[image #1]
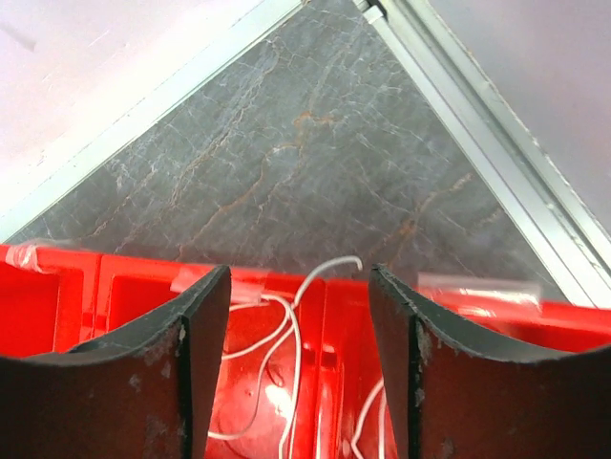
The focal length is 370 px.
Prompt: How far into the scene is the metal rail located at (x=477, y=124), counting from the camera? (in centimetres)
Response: 26.2 cm

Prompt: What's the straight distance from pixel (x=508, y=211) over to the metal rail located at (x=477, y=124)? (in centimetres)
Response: 7.7 cm

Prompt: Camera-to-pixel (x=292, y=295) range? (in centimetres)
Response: 16.7 cm

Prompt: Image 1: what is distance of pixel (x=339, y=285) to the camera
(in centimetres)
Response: 16.1 cm

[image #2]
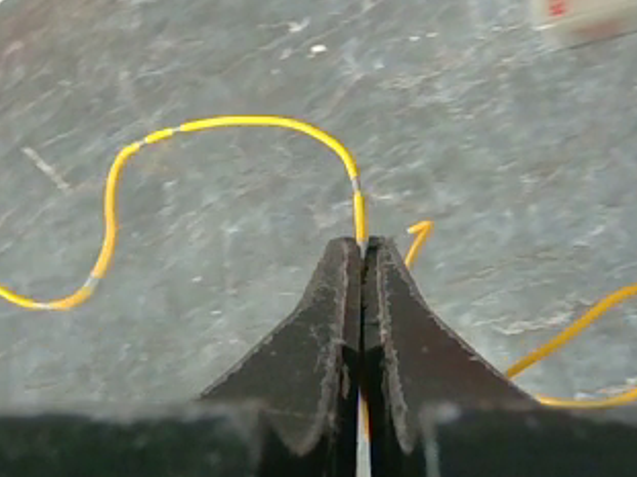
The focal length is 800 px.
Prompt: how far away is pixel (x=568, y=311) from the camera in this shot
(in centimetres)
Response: 36.8 cm

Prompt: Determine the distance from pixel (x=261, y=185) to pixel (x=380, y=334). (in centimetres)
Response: 38.2 cm

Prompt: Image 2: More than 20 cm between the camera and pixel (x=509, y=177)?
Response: yes

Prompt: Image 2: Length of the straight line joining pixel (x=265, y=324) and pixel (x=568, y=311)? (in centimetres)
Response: 17.0 cm

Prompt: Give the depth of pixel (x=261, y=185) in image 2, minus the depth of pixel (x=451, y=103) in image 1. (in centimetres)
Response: 21.5 cm

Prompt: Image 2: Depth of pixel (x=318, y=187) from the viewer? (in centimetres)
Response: 45.6 cm

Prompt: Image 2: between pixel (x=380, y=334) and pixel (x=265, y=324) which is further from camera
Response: pixel (x=265, y=324)

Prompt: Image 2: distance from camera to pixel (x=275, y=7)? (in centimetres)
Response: 50.2 cm

